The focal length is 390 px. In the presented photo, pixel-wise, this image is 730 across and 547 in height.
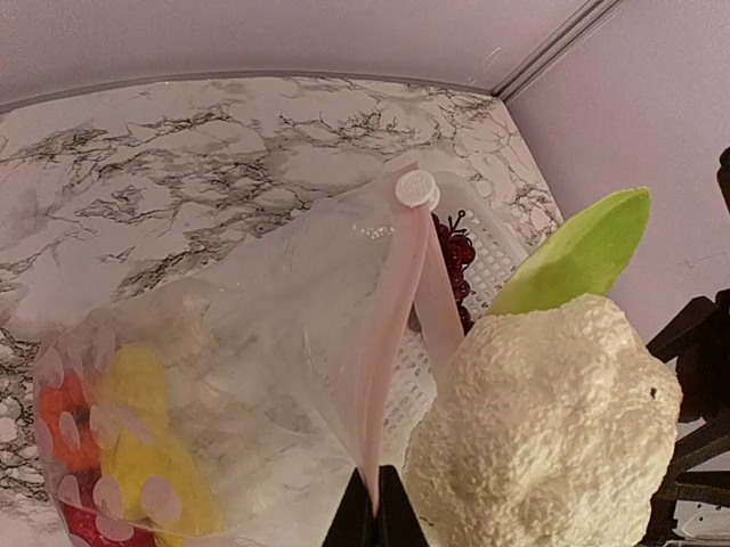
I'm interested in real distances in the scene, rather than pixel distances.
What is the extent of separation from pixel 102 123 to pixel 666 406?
491mm

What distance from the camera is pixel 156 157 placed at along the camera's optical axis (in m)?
0.342

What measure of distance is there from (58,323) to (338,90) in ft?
1.429

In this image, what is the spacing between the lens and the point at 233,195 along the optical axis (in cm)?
36.8

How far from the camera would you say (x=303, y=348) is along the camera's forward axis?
13.88 inches

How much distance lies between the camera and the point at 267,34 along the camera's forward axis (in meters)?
0.397

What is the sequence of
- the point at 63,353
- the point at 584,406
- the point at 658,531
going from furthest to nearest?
the point at 658,531, the point at 63,353, the point at 584,406

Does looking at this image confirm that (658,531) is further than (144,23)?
Yes

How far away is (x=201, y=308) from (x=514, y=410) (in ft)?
0.975

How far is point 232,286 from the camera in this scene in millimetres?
340

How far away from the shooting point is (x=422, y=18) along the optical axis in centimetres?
45.2

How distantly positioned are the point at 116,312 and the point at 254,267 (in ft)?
0.452

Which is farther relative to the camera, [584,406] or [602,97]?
[602,97]

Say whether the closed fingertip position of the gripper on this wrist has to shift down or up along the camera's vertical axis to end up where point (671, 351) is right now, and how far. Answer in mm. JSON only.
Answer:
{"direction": "up", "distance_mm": 21}

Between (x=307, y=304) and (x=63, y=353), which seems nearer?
(x=63, y=353)

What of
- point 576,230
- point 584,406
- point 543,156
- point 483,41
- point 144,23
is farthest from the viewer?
point 543,156

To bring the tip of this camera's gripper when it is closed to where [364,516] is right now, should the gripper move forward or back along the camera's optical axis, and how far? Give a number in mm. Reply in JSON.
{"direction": "back", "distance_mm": 25}

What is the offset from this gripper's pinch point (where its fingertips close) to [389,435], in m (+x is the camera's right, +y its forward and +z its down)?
(0.016, 0.265, 0.099)

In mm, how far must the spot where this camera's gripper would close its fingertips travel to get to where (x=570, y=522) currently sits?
54

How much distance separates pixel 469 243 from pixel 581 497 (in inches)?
12.46

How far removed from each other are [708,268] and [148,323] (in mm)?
745

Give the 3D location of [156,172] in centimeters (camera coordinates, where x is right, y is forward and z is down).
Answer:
(-21.7, 33.7, -10.9)

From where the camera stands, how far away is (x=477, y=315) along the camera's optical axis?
435mm

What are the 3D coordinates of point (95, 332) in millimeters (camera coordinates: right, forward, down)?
(-237, 270, 44)

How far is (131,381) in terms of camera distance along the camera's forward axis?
0.273 meters

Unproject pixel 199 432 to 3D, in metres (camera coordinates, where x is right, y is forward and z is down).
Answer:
(-0.146, 0.285, 0.128)

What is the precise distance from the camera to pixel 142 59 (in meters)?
0.346
